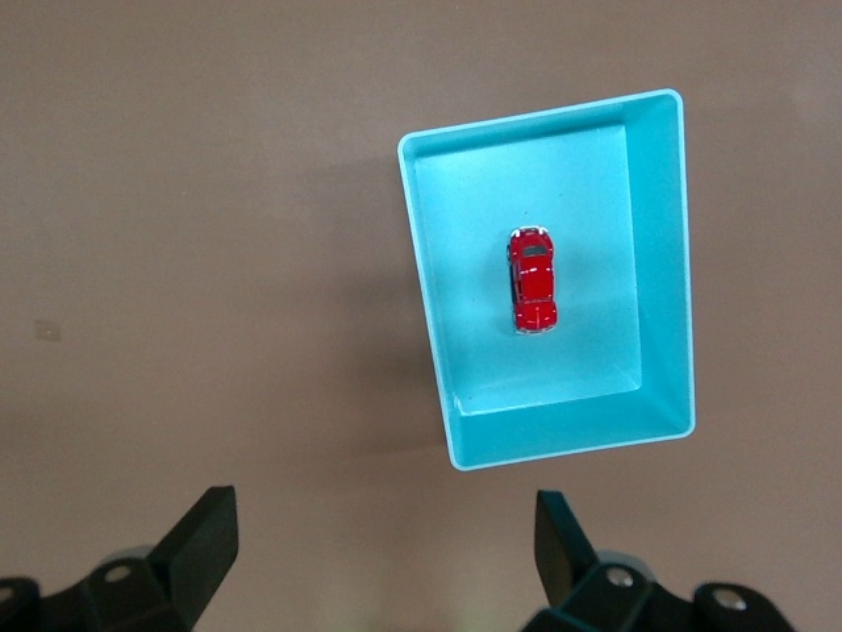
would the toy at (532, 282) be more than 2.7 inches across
No
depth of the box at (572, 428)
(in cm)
53.2 centimeters
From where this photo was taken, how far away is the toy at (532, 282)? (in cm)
51.8 centimeters
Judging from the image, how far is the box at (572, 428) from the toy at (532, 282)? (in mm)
159 millimeters
